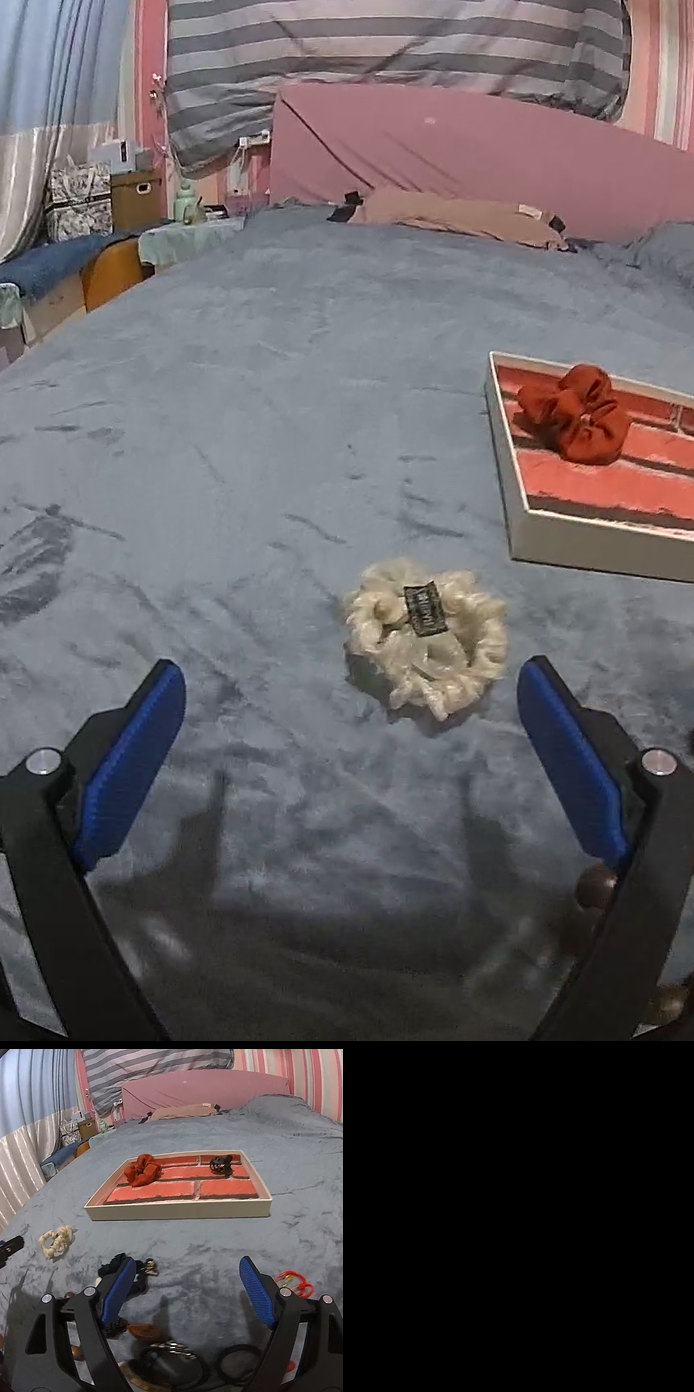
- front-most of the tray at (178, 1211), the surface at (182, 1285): the surface at (182, 1285)
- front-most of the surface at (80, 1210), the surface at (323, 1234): the surface at (323, 1234)
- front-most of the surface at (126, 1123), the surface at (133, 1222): the surface at (133, 1222)
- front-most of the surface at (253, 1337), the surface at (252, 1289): the surface at (252, 1289)
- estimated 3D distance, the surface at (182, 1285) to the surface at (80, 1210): 296 millimeters
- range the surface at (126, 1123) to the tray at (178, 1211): 1621 millimeters
